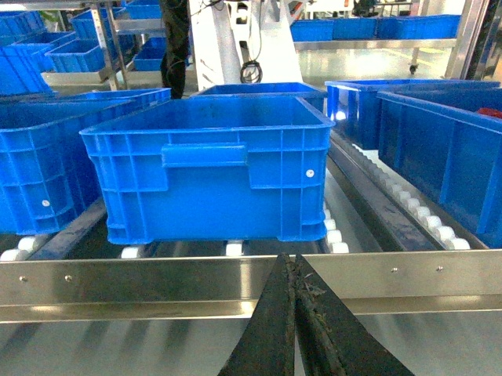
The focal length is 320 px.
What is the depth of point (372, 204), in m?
0.514
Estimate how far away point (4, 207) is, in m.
0.463
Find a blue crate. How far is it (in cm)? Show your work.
Location: (206, 168)
Edges: (97, 172), (324, 167)
Size in pixels = sqrt((324 - 97)^2 + (172 - 167)^2) = 227 px
Physical size ≈ 29.6 cm
Depth = focal length * physical size / size in pixels = 320 * 29.6 / 227 = 41.7 cm
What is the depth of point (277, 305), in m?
0.074
